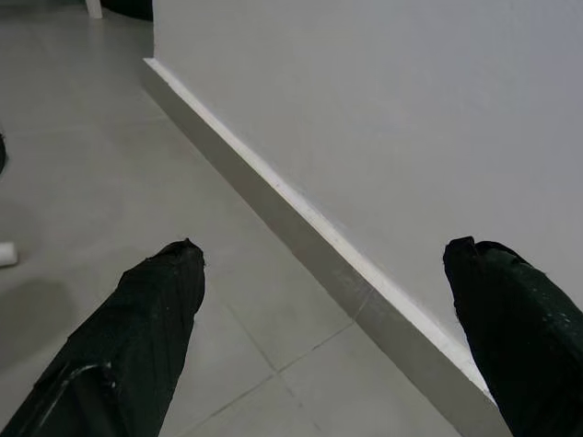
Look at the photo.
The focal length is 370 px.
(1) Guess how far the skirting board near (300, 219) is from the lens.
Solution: 70.0 cm
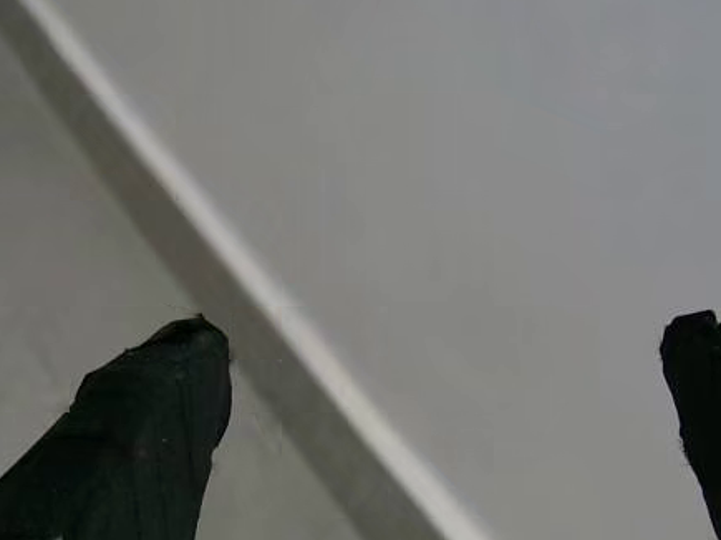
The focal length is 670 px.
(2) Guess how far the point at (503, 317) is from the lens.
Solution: 47.4 cm
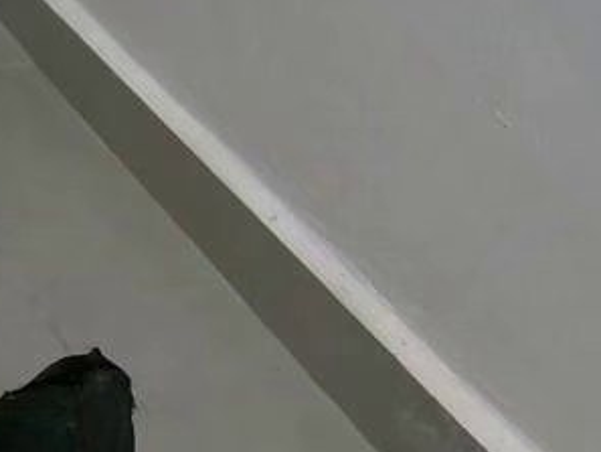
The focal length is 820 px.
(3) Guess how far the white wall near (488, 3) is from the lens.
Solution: 50.1 cm
